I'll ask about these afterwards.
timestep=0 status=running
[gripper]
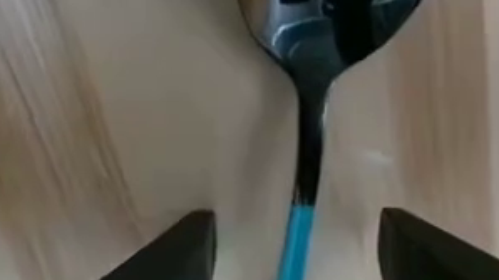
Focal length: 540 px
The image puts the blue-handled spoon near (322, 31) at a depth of 0.090 m.
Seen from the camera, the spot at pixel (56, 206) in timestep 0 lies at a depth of 0.102 m.
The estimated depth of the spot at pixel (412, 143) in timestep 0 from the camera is 0.107 m.
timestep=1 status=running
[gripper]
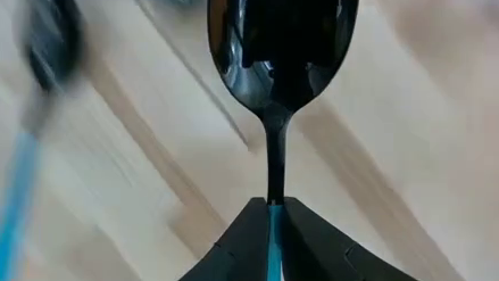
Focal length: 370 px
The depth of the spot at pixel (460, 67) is 0.173 m.
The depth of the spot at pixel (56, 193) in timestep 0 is 0.102 m.
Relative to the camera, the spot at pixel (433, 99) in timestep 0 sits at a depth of 0.104 m.
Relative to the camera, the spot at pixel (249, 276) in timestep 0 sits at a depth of 0.112 m.
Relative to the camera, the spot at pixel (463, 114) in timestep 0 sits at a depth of 0.106 m.
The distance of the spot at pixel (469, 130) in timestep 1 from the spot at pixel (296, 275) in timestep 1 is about 0.133 m.
